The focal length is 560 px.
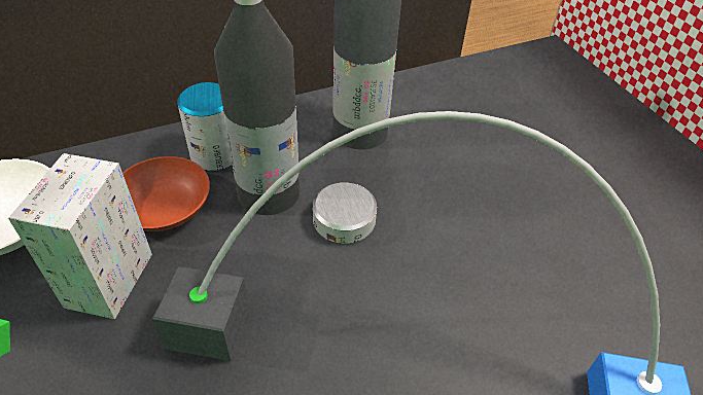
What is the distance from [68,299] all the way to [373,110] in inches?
18.08

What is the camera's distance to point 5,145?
44.84 inches

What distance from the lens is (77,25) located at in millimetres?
1028

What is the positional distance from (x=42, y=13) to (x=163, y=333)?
0.711 meters

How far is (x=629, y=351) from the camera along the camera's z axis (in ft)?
2.109

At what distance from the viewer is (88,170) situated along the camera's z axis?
58.2 centimetres

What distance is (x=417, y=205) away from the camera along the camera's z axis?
0.784m

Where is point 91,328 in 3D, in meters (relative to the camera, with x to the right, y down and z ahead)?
(-0.296, 0.149, 0.639)

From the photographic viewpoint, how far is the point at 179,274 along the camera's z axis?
0.612m

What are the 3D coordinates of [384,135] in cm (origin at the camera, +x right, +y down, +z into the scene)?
(5.1, -9.7, 86.3)

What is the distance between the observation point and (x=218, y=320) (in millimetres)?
576

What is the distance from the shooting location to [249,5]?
1.854 feet

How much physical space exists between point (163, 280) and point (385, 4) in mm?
438

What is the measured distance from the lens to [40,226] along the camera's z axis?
0.535m

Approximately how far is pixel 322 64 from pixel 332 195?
0.661 metres

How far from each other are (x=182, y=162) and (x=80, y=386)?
31.5cm

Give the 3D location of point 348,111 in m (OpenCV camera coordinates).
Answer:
(-0.005, -0.126, 0.810)
